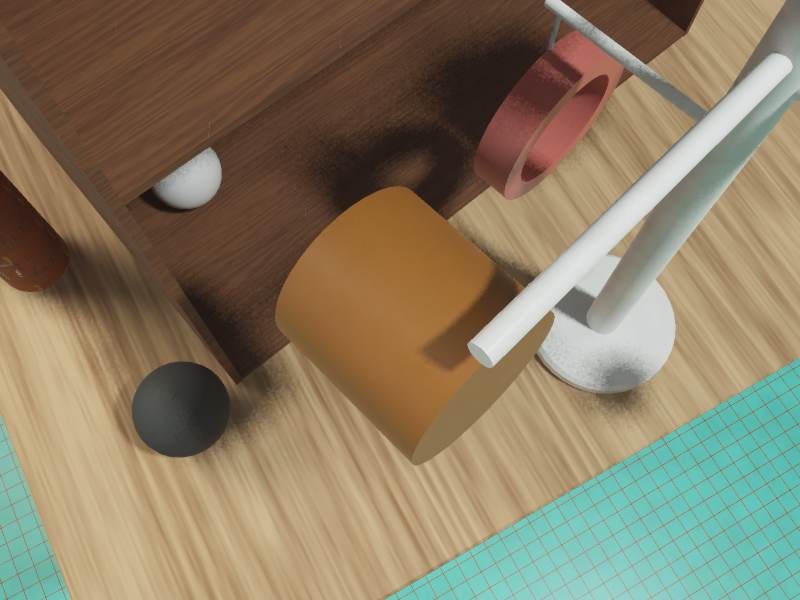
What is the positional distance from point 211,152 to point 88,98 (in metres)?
0.268

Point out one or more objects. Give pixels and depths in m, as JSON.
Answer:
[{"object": "mug", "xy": [403, 320], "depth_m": 0.290}]

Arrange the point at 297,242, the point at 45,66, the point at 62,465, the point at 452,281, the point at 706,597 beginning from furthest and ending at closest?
the point at 706,597 > the point at 297,242 > the point at 62,465 > the point at 45,66 > the point at 452,281

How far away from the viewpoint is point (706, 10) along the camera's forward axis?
734mm

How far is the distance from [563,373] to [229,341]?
0.251 m

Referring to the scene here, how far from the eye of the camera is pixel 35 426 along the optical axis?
0.598 meters

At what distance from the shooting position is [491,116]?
687mm

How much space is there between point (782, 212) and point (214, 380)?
1.537 feet

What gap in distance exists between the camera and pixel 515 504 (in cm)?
57.9

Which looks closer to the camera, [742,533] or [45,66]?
[45,66]

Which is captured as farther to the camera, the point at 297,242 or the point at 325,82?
the point at 325,82

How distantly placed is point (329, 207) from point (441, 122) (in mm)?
122

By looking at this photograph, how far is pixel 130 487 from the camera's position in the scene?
582 millimetres

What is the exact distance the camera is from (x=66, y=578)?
1.838ft

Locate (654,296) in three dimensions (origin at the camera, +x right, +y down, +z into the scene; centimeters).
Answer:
(19.4, -0.3, 62.1)

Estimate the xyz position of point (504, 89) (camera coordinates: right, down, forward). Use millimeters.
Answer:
(90, -180, 697)

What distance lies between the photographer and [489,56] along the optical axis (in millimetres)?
709

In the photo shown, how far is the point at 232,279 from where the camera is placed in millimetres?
633
